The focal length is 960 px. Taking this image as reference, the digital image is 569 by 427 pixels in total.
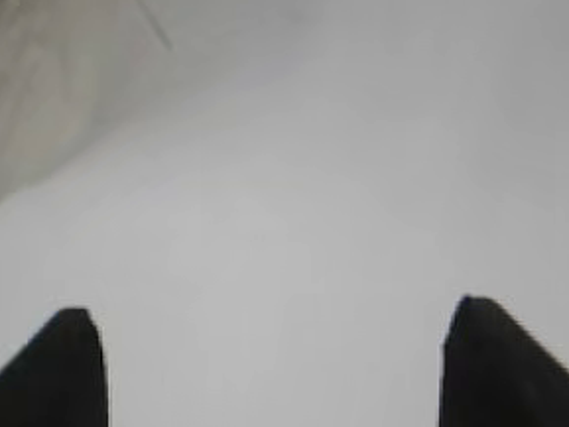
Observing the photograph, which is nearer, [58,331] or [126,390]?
[58,331]

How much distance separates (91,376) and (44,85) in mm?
142

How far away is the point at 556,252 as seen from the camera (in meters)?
0.228

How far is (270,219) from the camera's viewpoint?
241 millimetres

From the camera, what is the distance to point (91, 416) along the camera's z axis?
0.371 ft

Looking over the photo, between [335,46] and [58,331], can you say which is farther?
[335,46]

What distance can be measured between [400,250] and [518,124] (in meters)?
0.042

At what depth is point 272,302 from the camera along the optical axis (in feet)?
0.811

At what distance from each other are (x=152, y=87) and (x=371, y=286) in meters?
0.073

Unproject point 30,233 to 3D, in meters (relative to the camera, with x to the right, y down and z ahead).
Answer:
(-0.067, 0.005, 0.256)

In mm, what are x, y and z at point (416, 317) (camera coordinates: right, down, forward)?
(33, 26, 240)

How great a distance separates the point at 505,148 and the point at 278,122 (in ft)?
0.177

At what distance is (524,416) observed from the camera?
0.091 m

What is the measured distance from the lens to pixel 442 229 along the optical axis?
0.763ft

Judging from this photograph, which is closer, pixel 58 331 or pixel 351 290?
pixel 58 331

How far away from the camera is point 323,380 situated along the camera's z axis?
0.820 feet

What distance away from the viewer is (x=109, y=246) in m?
0.252

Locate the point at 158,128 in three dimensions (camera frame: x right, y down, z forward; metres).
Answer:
(-0.032, -0.021, 0.241)

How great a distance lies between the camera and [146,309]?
0.837 feet

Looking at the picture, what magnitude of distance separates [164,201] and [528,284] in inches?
3.63

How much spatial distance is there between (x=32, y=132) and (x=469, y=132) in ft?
0.357
